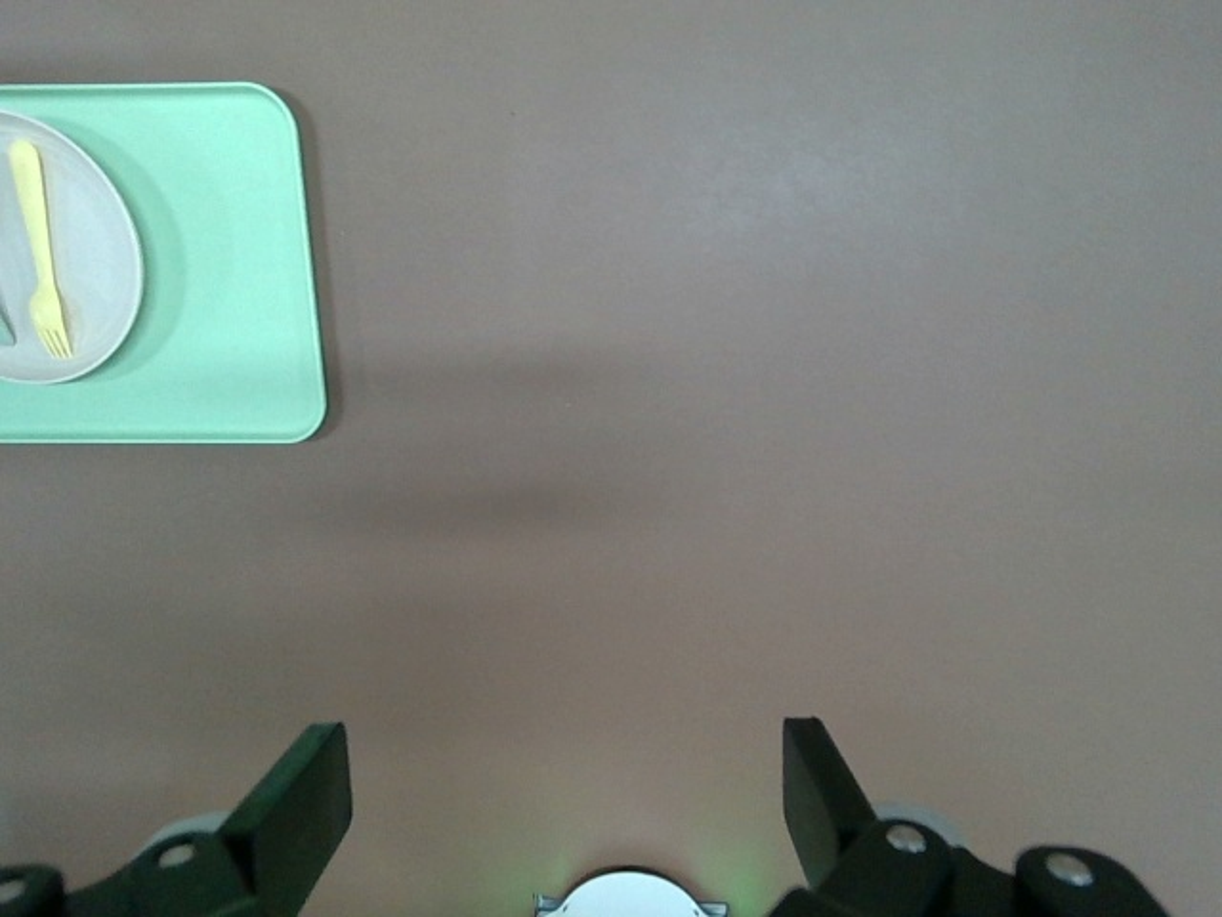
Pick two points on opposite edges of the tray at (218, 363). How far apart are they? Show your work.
Real span: about 27.0 cm
Opposite edges: (163, 85), (163, 442)
Span in the image = 442 - 85 = 357 px
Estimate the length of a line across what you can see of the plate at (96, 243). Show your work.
Real span: about 17.8 cm
Opposite edges: (71, 142), (71, 379)
Span in the image = 379 - 142 = 237 px
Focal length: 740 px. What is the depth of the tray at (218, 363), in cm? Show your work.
Depth = focal length * real span / span in the image = 740 * 27.0 / 357 = 56.0 cm
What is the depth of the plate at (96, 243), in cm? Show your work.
Depth = focal length * real span / span in the image = 740 * 17.8 / 237 = 55.6 cm
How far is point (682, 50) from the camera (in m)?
0.510
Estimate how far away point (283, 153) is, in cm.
53.9
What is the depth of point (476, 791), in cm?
67.5
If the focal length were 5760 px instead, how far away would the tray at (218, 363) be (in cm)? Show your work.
Depth = focal length * real span / span in the image = 5760 * 27.0 / 357 = 435.6 cm
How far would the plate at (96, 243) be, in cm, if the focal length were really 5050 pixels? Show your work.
Depth = focal length * real span / span in the image = 5050 * 17.8 / 237 = 379.3 cm
